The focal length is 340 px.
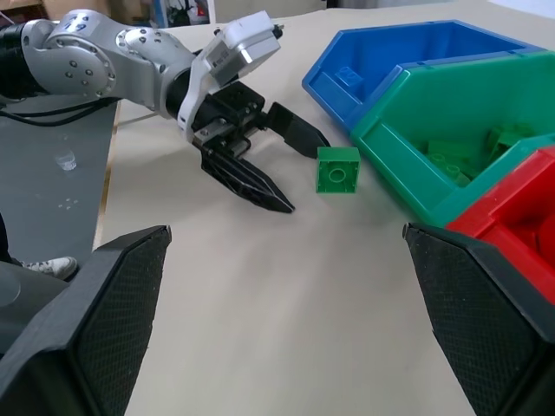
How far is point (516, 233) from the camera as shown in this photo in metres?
0.19

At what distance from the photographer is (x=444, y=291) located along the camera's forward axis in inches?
3.22

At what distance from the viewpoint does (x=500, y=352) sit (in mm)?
63

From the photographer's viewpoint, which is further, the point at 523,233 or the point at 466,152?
the point at 466,152

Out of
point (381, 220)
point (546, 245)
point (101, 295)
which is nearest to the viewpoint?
point (101, 295)

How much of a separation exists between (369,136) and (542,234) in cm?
13.9

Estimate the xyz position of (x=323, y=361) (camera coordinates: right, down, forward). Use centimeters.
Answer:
(2.7, 8.3, 18.1)

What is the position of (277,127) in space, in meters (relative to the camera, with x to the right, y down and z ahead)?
(0.005, -0.073, 0.319)

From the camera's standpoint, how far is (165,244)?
100mm

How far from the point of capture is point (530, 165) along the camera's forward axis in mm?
184

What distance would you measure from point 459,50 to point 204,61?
293 mm

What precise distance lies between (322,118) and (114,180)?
0.735 feet

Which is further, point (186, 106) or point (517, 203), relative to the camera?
point (186, 106)

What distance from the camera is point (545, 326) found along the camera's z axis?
0.06 metres

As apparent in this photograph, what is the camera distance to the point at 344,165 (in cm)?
26.6

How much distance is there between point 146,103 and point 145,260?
0.26m

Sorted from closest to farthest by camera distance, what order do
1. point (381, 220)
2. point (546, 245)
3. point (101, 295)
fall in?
point (101, 295)
point (546, 245)
point (381, 220)

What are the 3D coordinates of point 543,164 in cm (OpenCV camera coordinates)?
(14.4, -2.2, 18.0)

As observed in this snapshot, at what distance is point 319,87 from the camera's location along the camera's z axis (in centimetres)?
36.0

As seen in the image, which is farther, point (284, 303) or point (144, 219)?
point (144, 219)

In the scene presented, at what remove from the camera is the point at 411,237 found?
0.10m

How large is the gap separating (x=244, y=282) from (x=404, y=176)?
5.38 inches

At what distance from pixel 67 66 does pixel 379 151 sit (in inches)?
10.08
